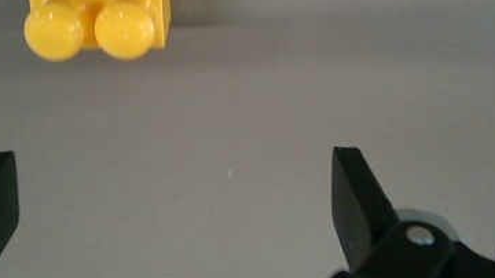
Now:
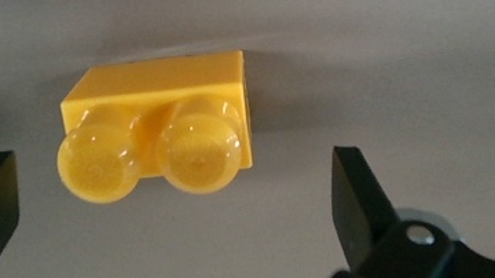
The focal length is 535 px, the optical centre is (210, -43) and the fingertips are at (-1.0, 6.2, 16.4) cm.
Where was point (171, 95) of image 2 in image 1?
out of view
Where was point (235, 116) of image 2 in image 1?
[154, 9]
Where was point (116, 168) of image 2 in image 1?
[65, 37]
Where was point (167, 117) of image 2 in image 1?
[105, 5]
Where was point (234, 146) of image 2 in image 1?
[150, 30]
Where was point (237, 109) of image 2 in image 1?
[156, 4]
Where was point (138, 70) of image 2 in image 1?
out of view
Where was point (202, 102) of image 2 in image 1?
out of view
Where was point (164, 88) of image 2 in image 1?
out of view
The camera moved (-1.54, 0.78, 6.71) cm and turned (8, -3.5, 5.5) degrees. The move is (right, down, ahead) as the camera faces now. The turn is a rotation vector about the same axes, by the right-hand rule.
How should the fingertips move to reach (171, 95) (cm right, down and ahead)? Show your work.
In image 1: out of view, so can't triangulate
Depth ≈ 18.2 cm
Right of the camera = (x - centre x) · depth / focal length = (171 - 210) · 18.2 / 535 = -1.3 cm
Down from the camera = (y - centre y) · depth / focal length = (95 - (-43)) · 18.2 / 535 = 4.7 cm
From the fingertips = (right, down, depth) - fingertips = (-1.3, 4.7, 18.2) - (-1.0, 6.2, 16.4) = (-0.3, -1.5, 1.8) cm
Between the fingers? no
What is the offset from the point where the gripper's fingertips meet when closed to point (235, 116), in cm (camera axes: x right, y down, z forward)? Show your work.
In image 1: (154, 9)
Lens distortion: small
With the camera's turn undone = (154, 9) rotated by (-8, 3.5, -5.5) degrees = (195, 89)
Shift in x = 195 - 235 = -40 px
Pixels from centre = 195 - 210 = -15 px
Depth = (focal length · move right - pixels from centre · move ahead) / shift = (535 · (-1.54) - (-15) · 6.71) / (-40) = (-823.9 - (-100.65)) / (-40) = -723.25 / (-40) = 18.1 cm
Right of the camera = (x - centre x) · depth / focal length = (235 - 210) · 18.1 / 535 = 0.8 cm
Down from the camera = (y - centre y) · depth / focal length = (116 - (-43)) · 18.1 / 535 = 5.4 cm
From the fingertips = (right, down, depth) - fingertips = (0.8, 5.4, 18.1) - (-1.0, 6.2, 16.4) = (1.8, -0.8, 1.7) cm
Between the fingers? no
